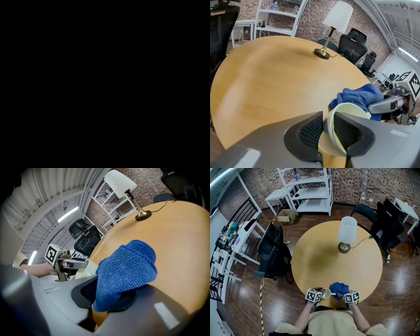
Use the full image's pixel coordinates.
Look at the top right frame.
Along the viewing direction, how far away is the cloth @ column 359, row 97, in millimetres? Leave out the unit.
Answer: 140
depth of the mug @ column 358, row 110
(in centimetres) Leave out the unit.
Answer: 11.6
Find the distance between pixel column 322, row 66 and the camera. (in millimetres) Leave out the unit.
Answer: 354
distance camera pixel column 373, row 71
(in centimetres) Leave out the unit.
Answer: 209.0
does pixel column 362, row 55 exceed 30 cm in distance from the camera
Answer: Yes
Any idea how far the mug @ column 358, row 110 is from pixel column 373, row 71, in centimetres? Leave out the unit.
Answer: 310.6
